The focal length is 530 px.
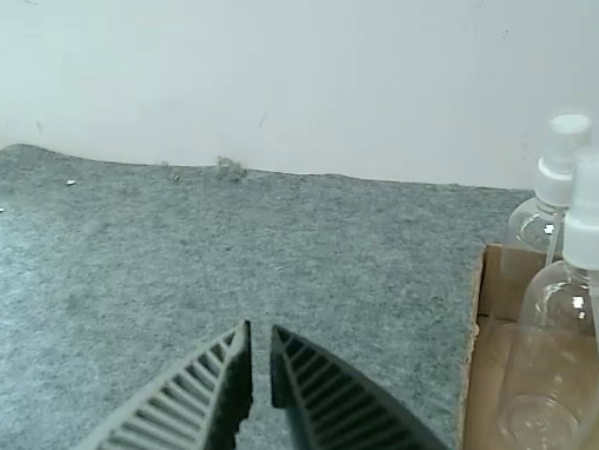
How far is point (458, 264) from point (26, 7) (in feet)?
1.618

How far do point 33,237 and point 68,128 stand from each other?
0.216m

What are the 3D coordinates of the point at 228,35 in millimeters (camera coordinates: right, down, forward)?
(-67, -179, 512)

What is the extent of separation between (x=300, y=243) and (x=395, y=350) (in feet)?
0.445

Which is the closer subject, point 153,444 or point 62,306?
point 153,444

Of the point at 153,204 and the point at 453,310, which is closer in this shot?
the point at 453,310

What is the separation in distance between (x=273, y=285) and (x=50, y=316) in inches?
6.12

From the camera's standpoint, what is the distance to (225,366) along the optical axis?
111 mm

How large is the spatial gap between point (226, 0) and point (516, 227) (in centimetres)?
33.5

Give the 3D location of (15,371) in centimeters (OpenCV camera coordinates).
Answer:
(-17.1, 8.8, 32.0)

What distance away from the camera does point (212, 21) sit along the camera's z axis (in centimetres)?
50.9

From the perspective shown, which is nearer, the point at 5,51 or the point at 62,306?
the point at 62,306

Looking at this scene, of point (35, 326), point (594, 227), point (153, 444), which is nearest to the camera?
point (153, 444)

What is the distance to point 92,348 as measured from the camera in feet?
1.113

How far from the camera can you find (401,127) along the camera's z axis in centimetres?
51.9

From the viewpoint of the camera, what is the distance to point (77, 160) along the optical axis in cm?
56.6

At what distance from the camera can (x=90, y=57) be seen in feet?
1.855

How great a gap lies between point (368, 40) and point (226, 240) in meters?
0.218

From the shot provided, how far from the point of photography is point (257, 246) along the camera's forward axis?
0.435 m

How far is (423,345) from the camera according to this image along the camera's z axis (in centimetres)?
33.8

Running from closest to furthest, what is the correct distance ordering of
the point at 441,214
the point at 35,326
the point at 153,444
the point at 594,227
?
the point at 153,444 < the point at 594,227 < the point at 35,326 < the point at 441,214

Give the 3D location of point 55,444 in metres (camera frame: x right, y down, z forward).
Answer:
(-0.127, 0.114, 0.276)

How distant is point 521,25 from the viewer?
17.32 inches
